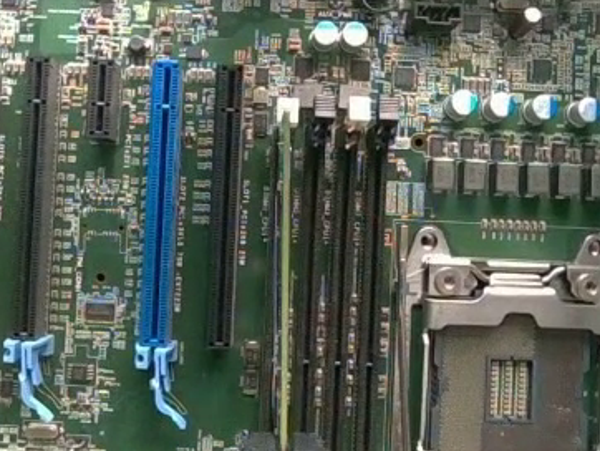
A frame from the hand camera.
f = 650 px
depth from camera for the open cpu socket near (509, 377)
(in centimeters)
It's about 21.8 cm away.
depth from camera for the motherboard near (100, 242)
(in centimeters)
It's about 21.0 cm away.
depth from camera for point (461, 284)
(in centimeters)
It's about 21.5 cm away.
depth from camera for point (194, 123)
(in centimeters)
It's about 21.3 cm away.
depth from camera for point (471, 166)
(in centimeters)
It's about 21.5 cm away.
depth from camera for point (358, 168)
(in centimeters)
It's about 21.6 cm away.
